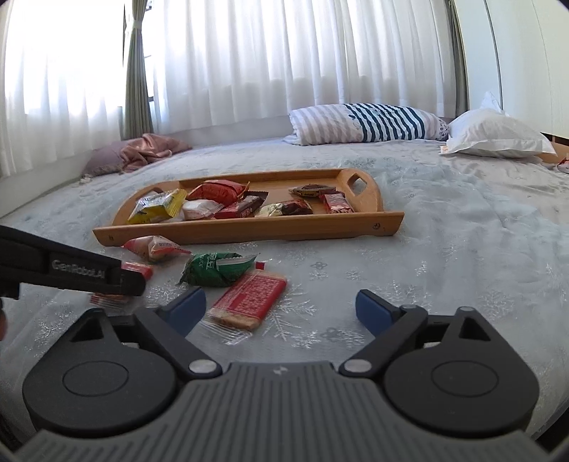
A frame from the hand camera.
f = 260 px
Report the depth difference of the point at (167, 43) with respect to the point at (483, 197).
a) 71.6 cm
b) 106.0 cm
b
I'd like to know the distance between the green pack at pixel (217, 270) and the cracker pack at pixel (249, 299).
a) 1.7 cm
b) 3.4 cm
b
What is the depth value of the green pack at pixel (217, 270)?
a) 18.9 cm
b) 38.7 cm
c) 79.2 cm
a
The point at (434, 138) — depth?
a) 58.1 cm
b) 27.8 cm
c) 121.8 cm
d) 13.3 cm
c
